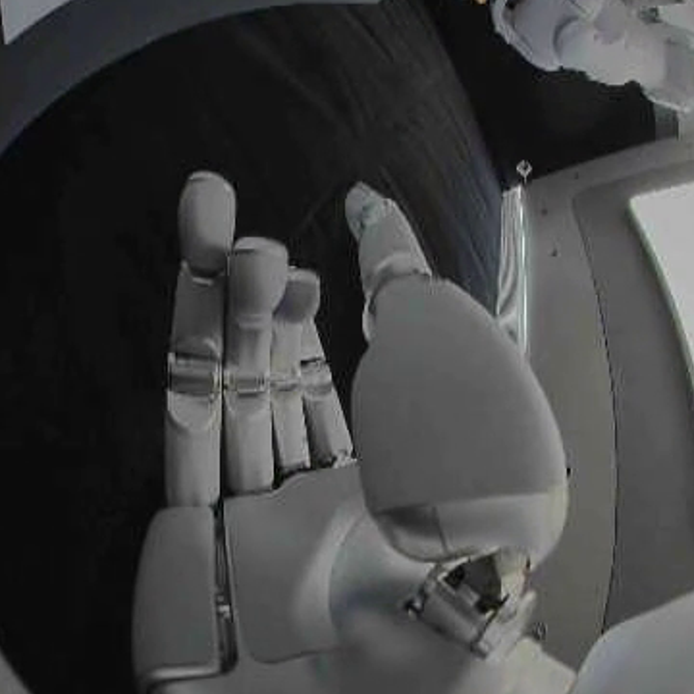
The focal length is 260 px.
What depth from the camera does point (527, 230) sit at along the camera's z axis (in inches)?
74.56

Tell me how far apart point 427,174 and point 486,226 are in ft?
2.943

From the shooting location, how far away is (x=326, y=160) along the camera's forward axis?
674 millimetres

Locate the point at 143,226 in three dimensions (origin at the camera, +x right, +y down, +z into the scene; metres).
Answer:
(-0.370, -0.164, 0.368)

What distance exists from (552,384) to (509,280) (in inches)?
30.56

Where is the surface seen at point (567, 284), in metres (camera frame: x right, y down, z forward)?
(1.544, -0.313, 1.408)

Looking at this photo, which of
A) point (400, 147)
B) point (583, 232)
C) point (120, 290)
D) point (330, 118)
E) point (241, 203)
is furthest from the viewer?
point (583, 232)

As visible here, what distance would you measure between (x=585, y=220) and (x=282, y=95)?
88.67 inches

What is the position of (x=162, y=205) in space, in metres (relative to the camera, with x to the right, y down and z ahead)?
(-0.349, -0.204, 0.390)

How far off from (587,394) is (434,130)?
1490 mm

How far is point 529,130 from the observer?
5.866 feet

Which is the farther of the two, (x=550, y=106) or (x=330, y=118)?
(x=550, y=106)

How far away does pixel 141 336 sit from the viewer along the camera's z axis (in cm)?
36.6

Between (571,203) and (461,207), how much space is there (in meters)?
1.306

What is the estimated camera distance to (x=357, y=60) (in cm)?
80.6

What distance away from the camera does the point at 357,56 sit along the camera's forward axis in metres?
0.808

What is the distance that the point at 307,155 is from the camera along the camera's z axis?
24.73 inches

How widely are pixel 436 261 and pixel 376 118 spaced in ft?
1.786

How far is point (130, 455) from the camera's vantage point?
318 millimetres

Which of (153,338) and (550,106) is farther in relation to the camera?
(550,106)

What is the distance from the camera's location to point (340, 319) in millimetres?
675

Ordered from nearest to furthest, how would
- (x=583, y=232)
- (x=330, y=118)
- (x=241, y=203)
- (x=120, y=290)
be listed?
(x=120, y=290)
(x=241, y=203)
(x=330, y=118)
(x=583, y=232)

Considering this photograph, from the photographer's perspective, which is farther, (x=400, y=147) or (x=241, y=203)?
(x=400, y=147)
